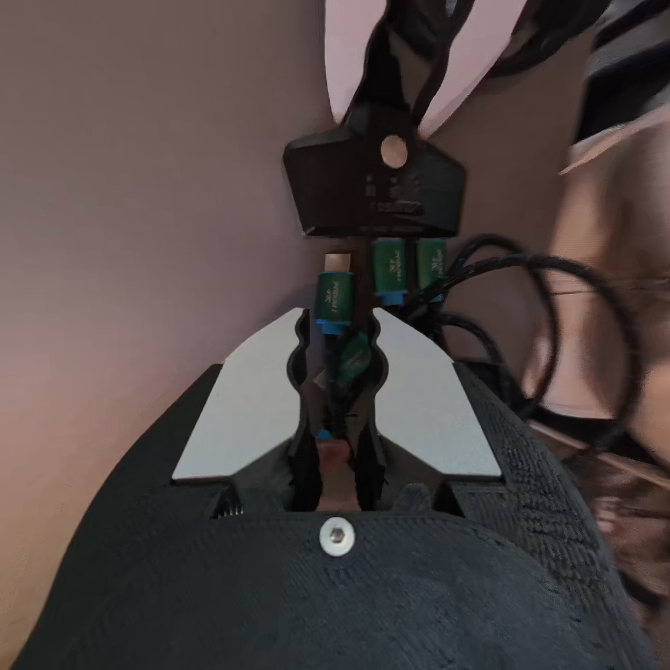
Operator: Could you estimate how far pixel (189, 433) is from the camera? In meters, please. Answer in JSON.
Robot: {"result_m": 0.072}
Operator: Compare the depth of pixel (276, 123) and pixel (443, 373). Which is farther? Answer in JSON.
Robot: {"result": "pixel (276, 123)"}
Operator: What depth does the camera see pixel (573, 363) at? In meters, please. Answer in JSON.
Robot: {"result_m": 0.250}
Operator: I want to know how far pixel (321, 424) is from the camera. In meters, please. Answer in JSON.
Robot: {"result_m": 0.171}
Operator: Checking: how far is pixel (350, 381) from my camera right now? In meters, please. Answer in JSON.
Robot: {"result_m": 0.160}
Operator: Now find how far pixel (276, 123) is from pixel (321, 424). In meters, please. Answer in JSON.
Robot: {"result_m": 0.157}
Operator: what is distance of pixel (446, 179) to the camera
In meters, please. Answer in JSON.
Robot: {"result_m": 0.150}
Operator: How far apart, point to point, are pixel (573, 363) and pixel (189, 433)? In meters, please. Answer in JSON.
Robot: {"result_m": 0.299}
